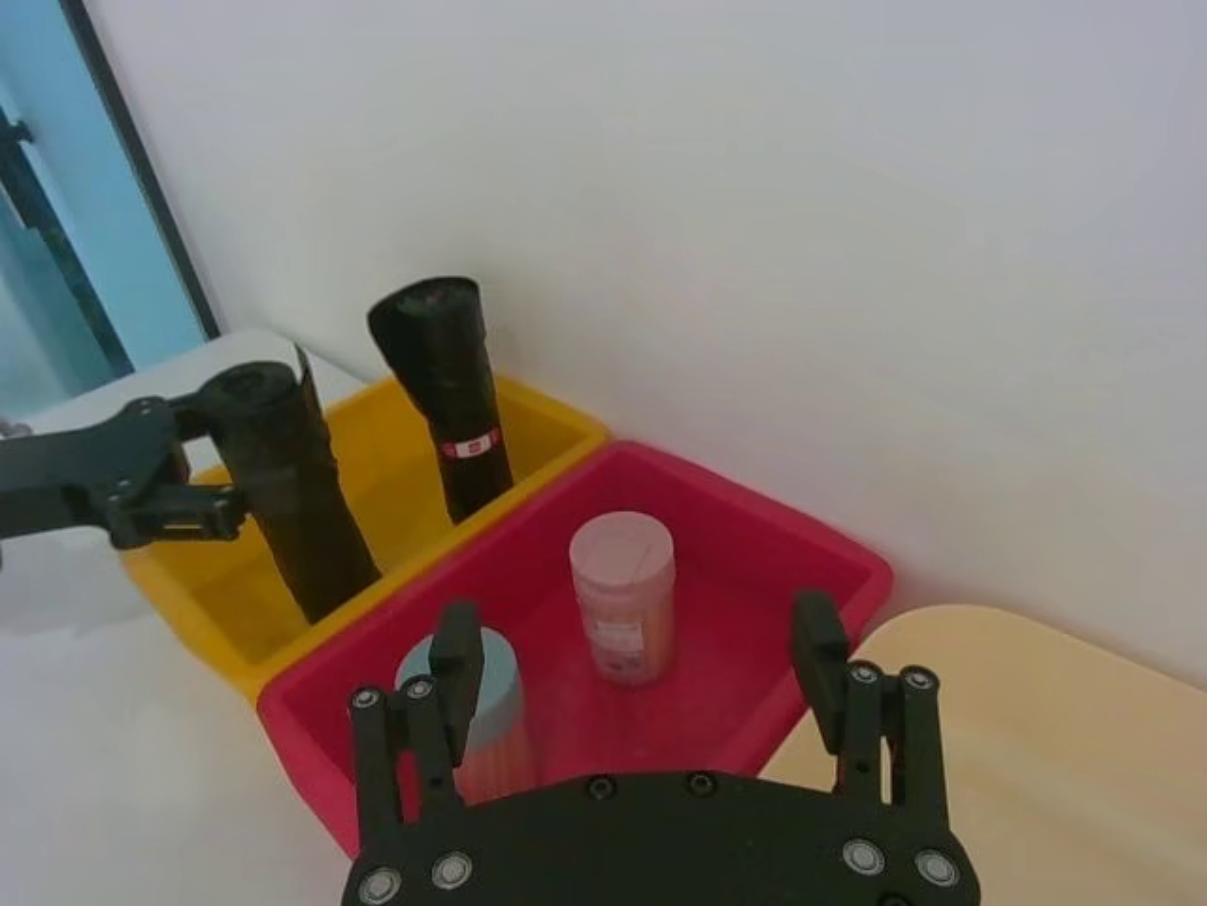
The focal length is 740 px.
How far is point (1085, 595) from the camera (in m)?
0.30
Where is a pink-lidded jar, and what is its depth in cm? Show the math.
Pixel: (623, 555)
Edges: (622, 512), (622, 682)
Apparent size = 682 − 512 = 170 px
Real size ≈ 8.6 cm
Distance = focal length × real size ÷ apparent size = 740 × 8.6 ÷ 170 = 37.4 cm
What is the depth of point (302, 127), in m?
0.53
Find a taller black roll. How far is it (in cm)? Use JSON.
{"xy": [429, 329], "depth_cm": 38.5}
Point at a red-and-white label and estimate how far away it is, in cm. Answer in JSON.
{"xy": [466, 448], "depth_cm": 43.4}
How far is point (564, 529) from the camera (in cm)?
41.8
